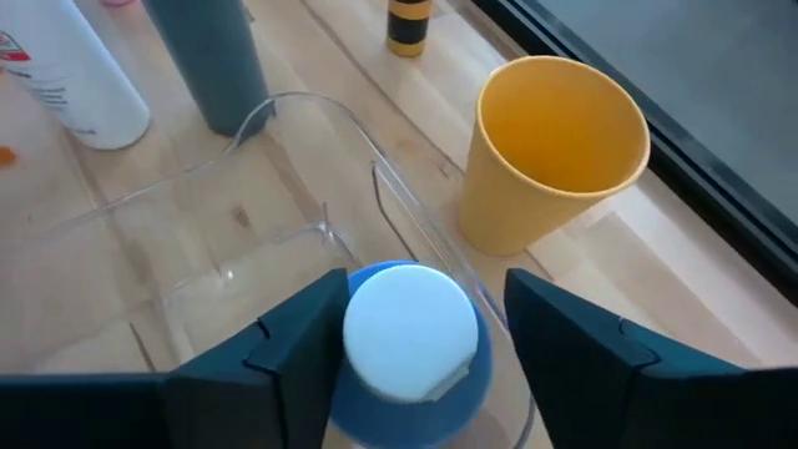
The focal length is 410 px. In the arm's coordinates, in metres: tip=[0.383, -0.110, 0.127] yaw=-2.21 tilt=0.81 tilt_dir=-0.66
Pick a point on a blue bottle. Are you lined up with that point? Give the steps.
Blue bottle: at (410, 331)
Going straight down, the gripper lands at: (436, 289)
Error right in the picture: about -0.009 m
Error up in the picture: about -0.015 m
Picture right, in the arm's axes = (cos(yaw), sin(yaw)) = (cos(-2.21), sin(-2.21)) = (-0.597, -0.803)
Picture up, in the arm's axes = (-sin(yaw), cos(yaw)) = (0.803, -0.597)
Move = error right * picture right + error up * picture up = -0.009 * (-0.597, -0.803) + (-0.015) * (0.803, -0.597) = (-0.007, 0.016) m
Goal = tip + move = (0.383, -0.110) + (-0.007, 0.016) = (0.376, -0.094) m
Length of the move = sqrt((-0.007)^2 + 0.016^2) = 0.017 m
Lined up (within 0.02 m)? 0.017 < 0.02, so yes
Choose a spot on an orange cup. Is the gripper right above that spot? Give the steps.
Orange cup: at (557, 151)
Going straight down, the gripper lands at: (436, 289)
Error right in the picture: about 0.084 m
Error up in the picture: about 0.107 m
Picture right, in the arm's axes = (cos(yaw), sin(yaw)) = (cos(-2.21), sin(-2.21)) = (-0.597, -0.803)
Picture up, in the arm's axes = (-sin(yaw), cos(yaw)) = (0.803, -0.597)
Move = error right * picture right + error up * picture up = 0.084 * (-0.597, -0.803) + 0.107 * (0.803, -0.597) = (0.036, -0.131) m
Goal = tip + move = (0.383, -0.110) + (0.036, -0.131) = (0.419, -0.241) m
Length of the move = sqrt(0.036^2 + (-0.131)^2) = 0.136 m
Lined up (within 0.02 m)? 0.136 >= 0.02, so no
